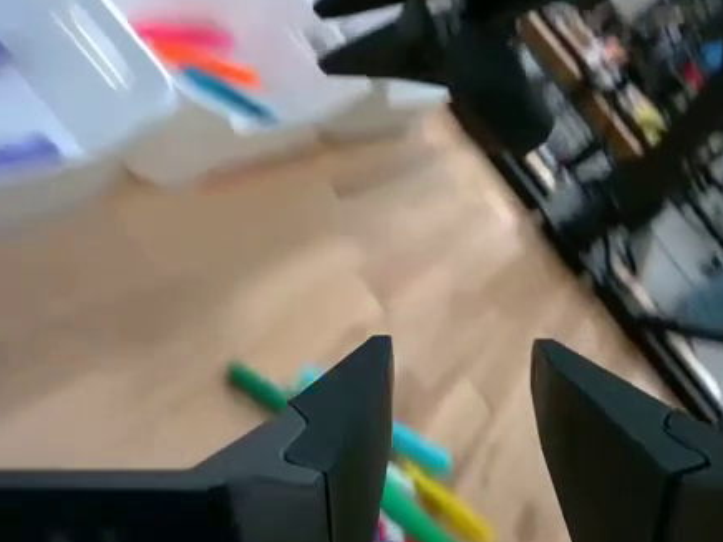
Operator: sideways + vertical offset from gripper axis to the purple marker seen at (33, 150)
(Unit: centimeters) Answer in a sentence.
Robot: The move is 21 centimeters to the left and 2 centimeters up.
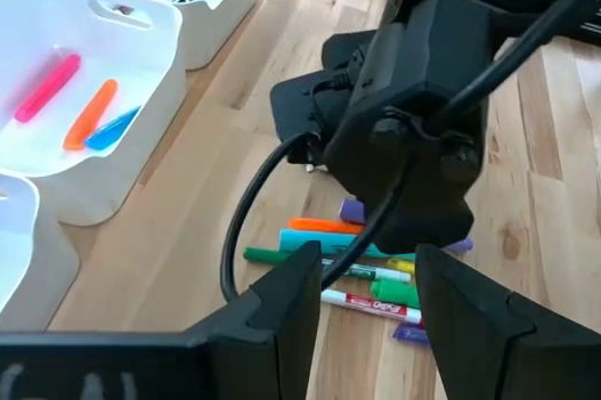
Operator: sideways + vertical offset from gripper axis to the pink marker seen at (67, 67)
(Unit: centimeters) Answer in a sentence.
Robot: The move is 28 centimeters to the left and 5 centimeters up.
